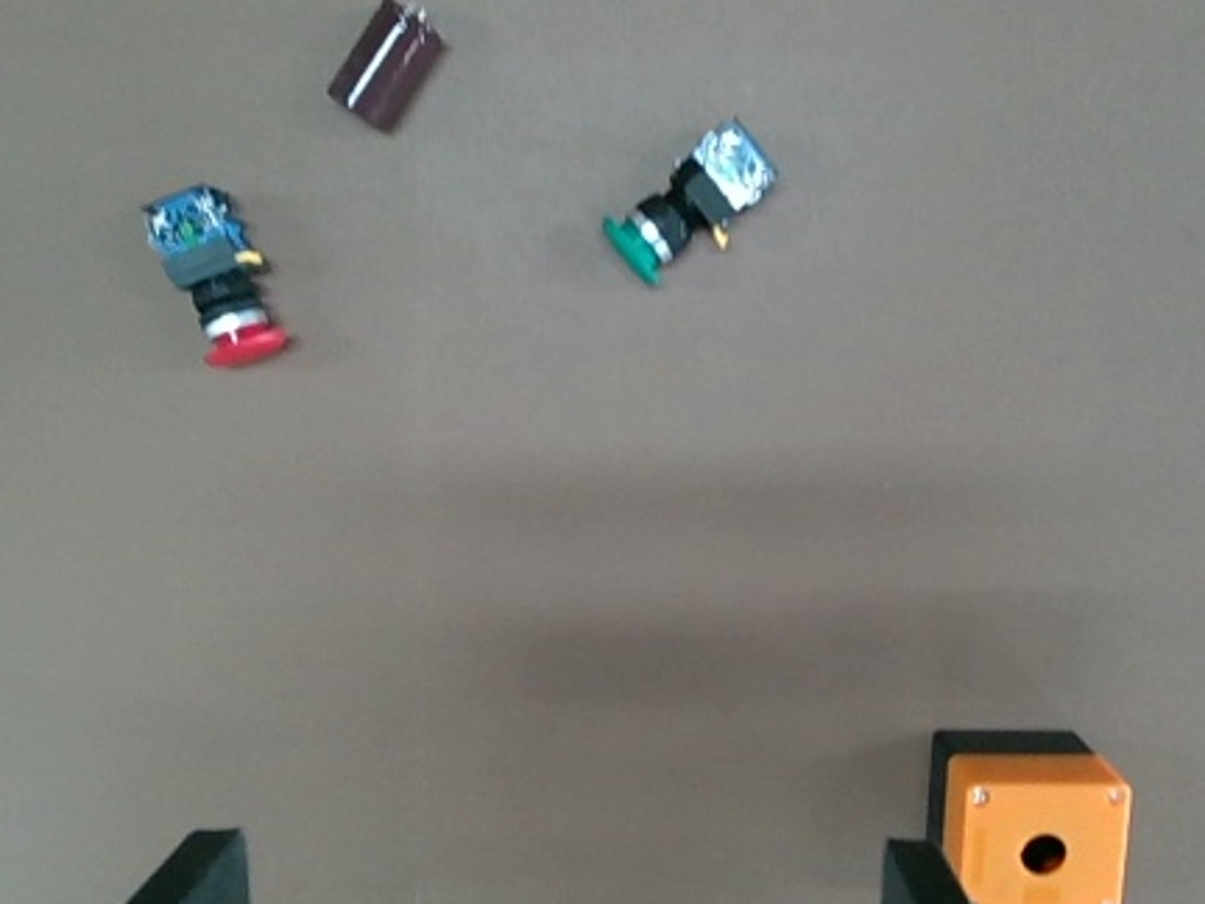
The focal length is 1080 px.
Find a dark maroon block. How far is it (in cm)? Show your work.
Pixel: (394, 57)
Edge pixels: (357, 113), (423, 9)
Size in the image = sqrt((423 - 357)^2 + (113 - 9)^2) = 123 px
Physical size ≈ 5.5 cm
Distance from the camera = focal length * physical size / size in the image = 1080 * 5.5 / 123 = 48.3 cm
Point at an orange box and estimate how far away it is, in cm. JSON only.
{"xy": [1033, 810], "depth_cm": 49.8}
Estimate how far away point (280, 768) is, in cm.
56.3
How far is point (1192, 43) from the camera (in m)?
0.49
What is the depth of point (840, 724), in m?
0.55
